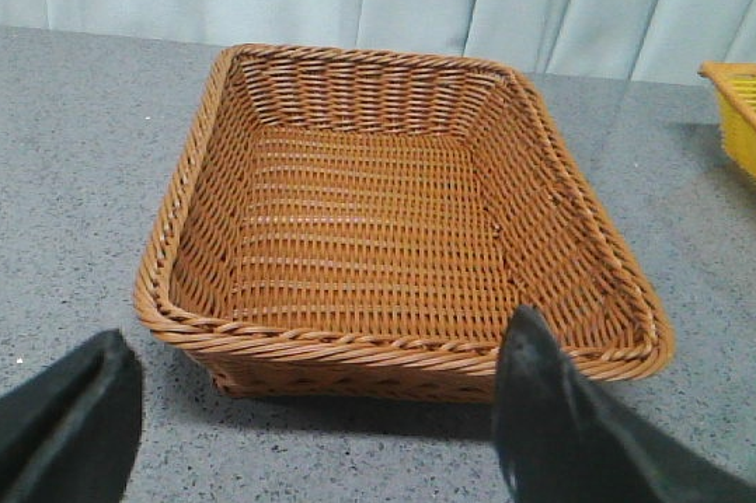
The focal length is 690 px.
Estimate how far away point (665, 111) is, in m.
0.704
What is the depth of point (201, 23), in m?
0.735
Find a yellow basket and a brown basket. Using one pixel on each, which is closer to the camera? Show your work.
Yellow basket: pixel (748, 87), depth ≈ 60.2 cm
Brown basket: pixel (368, 205), depth ≈ 48.1 cm
Comparison: 48.1 < 60.2
Closer to the camera: brown basket
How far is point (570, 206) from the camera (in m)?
0.407
